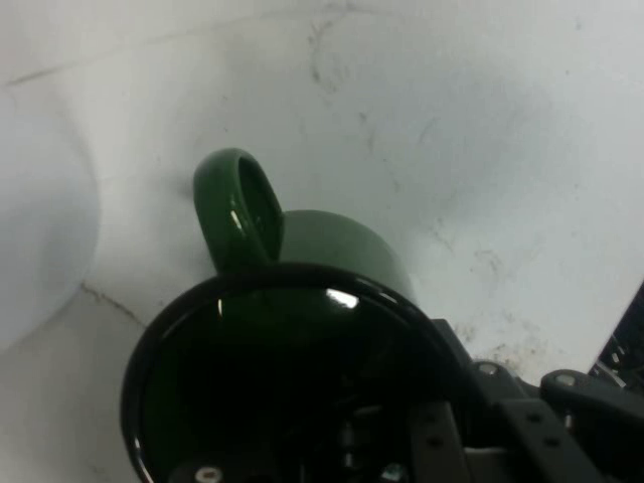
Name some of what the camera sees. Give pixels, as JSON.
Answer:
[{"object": "green mug", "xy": [332, 253]}]

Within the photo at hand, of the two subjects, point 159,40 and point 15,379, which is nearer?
point 159,40

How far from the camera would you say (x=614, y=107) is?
0.749ft

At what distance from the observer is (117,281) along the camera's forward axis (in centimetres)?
24.5

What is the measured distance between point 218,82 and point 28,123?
74 mm

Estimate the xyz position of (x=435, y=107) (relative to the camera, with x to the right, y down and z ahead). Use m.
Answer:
(0.042, -0.050, 0.230)

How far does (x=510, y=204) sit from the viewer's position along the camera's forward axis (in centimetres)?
23.6

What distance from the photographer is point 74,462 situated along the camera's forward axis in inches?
10.26

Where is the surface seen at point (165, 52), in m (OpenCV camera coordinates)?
(-0.058, -0.070, 0.227)

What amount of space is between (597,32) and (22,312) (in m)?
0.243

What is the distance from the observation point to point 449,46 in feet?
0.740

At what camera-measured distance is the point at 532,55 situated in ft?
0.740

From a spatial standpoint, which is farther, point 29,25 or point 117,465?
point 117,465

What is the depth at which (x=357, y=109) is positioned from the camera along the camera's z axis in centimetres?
23.0

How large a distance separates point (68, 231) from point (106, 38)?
7.5 centimetres

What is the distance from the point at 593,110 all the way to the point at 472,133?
0.147 feet

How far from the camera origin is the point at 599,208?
0.236m
